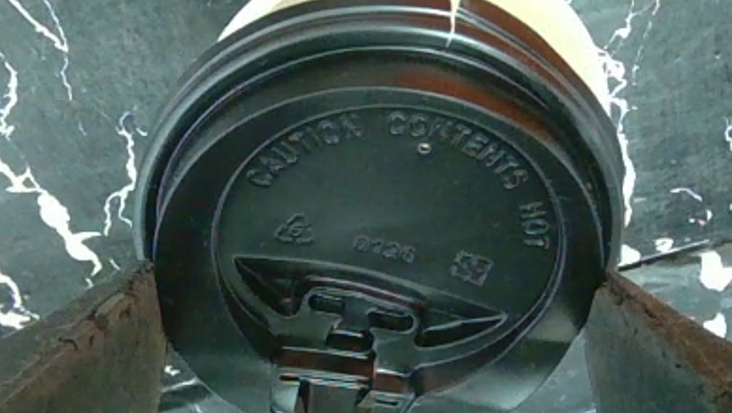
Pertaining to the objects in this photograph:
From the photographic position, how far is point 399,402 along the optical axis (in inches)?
6.08

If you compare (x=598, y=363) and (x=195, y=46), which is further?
(x=195, y=46)

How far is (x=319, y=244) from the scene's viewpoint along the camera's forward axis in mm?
139

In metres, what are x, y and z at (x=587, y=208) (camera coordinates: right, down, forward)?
(0.036, 0.000, 0.130)

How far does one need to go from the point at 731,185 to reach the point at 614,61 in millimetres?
74

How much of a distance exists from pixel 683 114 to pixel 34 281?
23.7 cm

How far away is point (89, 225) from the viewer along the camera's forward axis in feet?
0.936

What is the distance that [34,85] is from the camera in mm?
255

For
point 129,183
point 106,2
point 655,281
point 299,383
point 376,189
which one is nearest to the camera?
point 376,189

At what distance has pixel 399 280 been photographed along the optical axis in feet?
0.469

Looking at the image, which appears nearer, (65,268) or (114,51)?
(114,51)

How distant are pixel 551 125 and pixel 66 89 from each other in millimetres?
180

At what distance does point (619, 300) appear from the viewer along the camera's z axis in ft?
0.412

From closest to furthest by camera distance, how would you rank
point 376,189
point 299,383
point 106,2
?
point 376,189 → point 299,383 → point 106,2

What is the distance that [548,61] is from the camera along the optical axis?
0.129m

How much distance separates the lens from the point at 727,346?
4.03 inches

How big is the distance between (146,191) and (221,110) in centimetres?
2.1

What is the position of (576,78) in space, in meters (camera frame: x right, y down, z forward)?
(0.035, -0.021, 0.133)

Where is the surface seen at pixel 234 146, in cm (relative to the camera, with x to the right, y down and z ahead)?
(-2.0, -0.9, 12.5)

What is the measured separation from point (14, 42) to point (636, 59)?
19.7 cm

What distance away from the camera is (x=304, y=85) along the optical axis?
12.1 centimetres

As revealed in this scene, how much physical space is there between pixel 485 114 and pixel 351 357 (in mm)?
57

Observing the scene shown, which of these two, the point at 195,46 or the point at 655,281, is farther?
the point at 655,281
